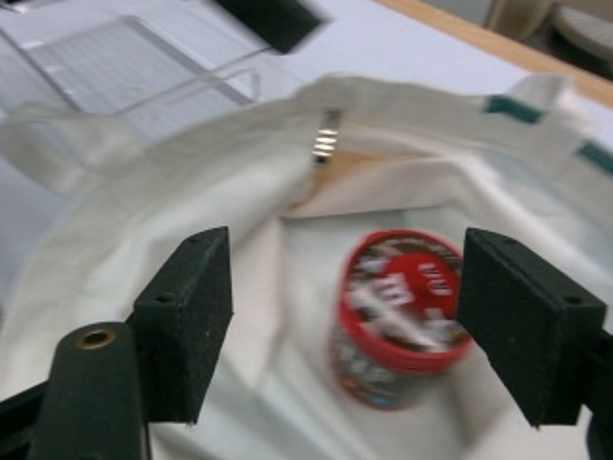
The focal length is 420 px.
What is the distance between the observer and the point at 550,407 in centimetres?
7.1

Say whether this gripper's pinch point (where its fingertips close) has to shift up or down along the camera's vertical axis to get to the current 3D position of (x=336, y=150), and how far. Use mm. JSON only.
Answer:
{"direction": "up", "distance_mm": 52}

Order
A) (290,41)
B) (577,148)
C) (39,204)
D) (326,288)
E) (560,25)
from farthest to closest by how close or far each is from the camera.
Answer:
(560,25), (39,204), (326,288), (577,148), (290,41)

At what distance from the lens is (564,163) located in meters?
0.209

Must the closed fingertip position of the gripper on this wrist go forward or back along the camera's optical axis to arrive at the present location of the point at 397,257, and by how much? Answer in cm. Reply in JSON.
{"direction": "forward", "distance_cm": 7.3}

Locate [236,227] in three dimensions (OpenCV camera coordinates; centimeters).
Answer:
(-3.8, -0.2, 22.6)

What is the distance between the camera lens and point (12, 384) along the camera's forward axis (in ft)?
0.605

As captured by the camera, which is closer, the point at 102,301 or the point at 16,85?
the point at 102,301

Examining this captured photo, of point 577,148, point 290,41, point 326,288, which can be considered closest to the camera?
point 290,41

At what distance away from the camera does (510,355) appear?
8.1 cm

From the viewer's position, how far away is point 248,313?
0.234 metres

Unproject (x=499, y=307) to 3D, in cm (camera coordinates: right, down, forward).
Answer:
(3.9, 1.6, 8.5)

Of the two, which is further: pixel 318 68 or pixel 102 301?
pixel 318 68

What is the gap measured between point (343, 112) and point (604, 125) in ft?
0.997

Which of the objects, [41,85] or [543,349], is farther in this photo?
[41,85]

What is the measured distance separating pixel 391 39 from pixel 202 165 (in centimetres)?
33.6

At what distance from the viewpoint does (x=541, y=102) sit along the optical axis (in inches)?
8.37

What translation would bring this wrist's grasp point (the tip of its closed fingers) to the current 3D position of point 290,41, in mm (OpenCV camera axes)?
(-16, -79, 48)

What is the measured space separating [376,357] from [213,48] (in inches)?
14.70

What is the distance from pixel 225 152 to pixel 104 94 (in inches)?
8.39

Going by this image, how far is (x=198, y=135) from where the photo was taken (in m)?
0.214

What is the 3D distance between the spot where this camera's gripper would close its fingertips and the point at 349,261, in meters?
0.074

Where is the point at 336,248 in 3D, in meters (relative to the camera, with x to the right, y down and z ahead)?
(0.020, 0.012, 0.276)

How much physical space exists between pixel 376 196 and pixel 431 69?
23.6 centimetres

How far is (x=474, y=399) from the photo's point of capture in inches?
8.32

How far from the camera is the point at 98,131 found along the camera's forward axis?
21.1 cm

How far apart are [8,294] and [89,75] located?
23.1 cm
